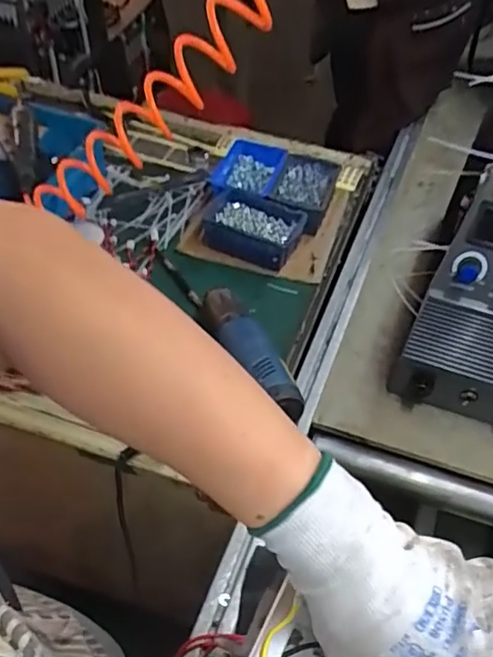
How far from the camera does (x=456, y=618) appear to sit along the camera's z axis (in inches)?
9.67

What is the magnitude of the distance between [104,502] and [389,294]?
560 mm

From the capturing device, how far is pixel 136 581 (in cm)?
93.2

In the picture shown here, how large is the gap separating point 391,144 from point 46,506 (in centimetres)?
107.1

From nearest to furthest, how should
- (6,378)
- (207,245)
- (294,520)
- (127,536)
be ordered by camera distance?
(294,520) < (6,378) < (127,536) < (207,245)

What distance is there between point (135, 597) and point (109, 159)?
2.653 feet

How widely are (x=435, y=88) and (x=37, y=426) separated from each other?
1.191 m

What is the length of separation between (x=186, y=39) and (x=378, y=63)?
840 mm

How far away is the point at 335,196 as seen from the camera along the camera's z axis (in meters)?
1.105

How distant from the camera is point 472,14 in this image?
1.387 m

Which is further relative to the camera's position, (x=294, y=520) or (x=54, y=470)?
(x=54, y=470)

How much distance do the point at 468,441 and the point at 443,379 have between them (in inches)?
3.67

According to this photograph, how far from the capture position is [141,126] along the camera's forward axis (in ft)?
4.000

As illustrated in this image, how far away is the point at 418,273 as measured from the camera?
95.8 cm

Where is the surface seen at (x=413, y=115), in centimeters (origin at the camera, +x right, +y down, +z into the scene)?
(38.8, -45.3, 150.0)

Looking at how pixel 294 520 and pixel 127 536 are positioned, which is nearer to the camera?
pixel 294 520

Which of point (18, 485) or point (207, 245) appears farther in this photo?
point (207, 245)

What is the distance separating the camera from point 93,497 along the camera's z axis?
861mm

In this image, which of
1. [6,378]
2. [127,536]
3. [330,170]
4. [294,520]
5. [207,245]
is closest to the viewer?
[294,520]

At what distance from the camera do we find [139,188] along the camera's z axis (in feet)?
3.616

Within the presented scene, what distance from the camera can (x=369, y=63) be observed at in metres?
1.455

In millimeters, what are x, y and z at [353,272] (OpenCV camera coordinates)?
(178, -73, 1002)

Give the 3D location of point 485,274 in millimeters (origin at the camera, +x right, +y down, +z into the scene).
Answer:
(256, -44, 644)
